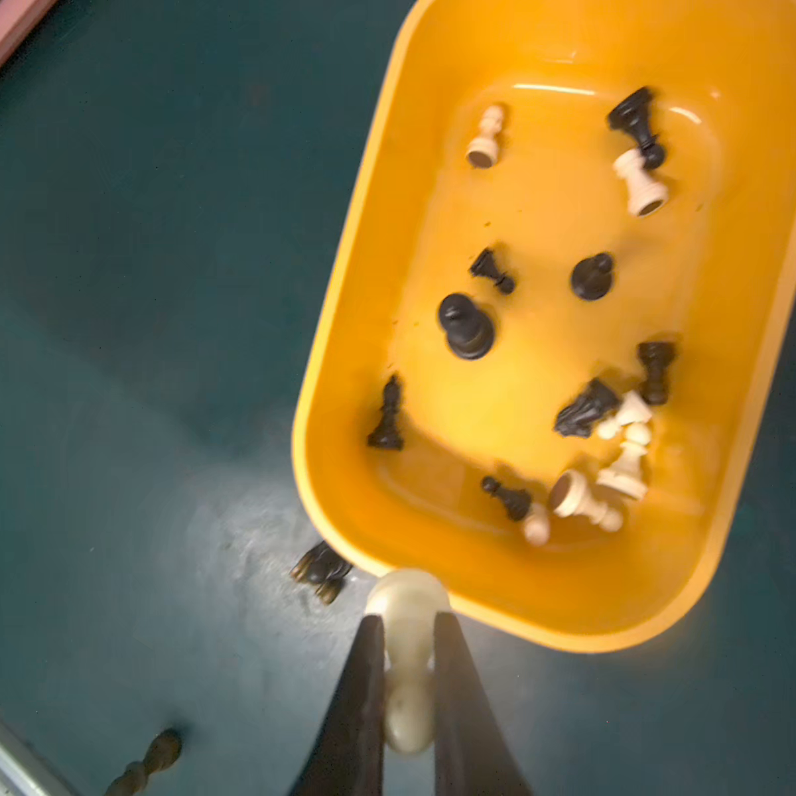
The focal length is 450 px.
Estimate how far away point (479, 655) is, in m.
0.236
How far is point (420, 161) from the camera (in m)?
0.222
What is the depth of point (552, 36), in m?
0.214
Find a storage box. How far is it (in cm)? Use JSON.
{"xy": [321, 385], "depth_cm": 19.2}
